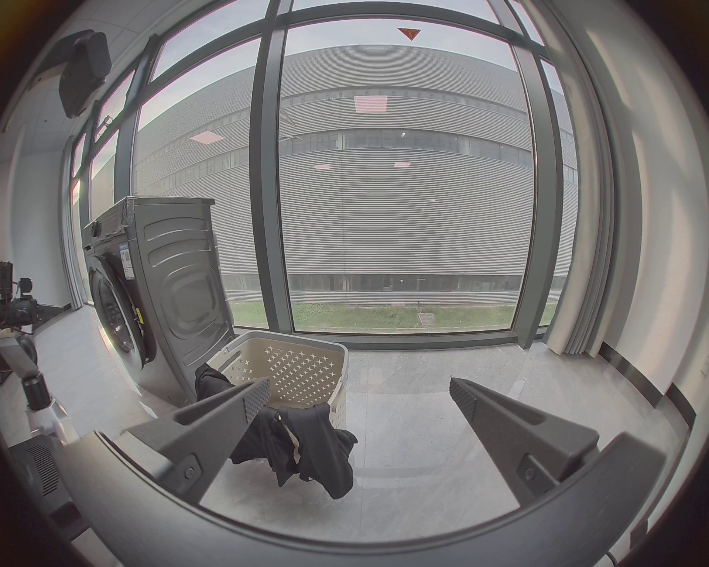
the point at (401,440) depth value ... 21.0 inches
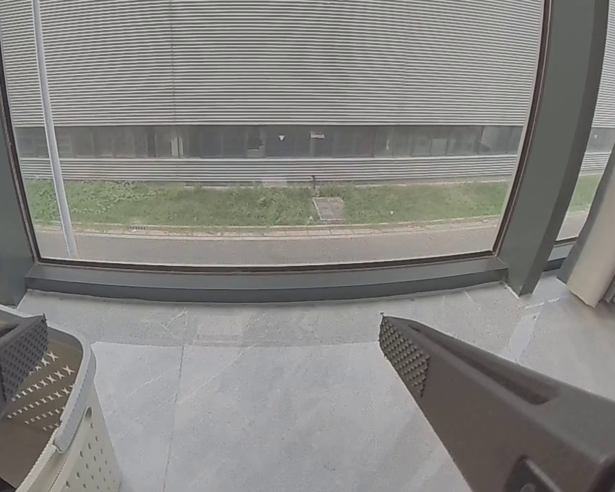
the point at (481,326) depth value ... 38.3 inches
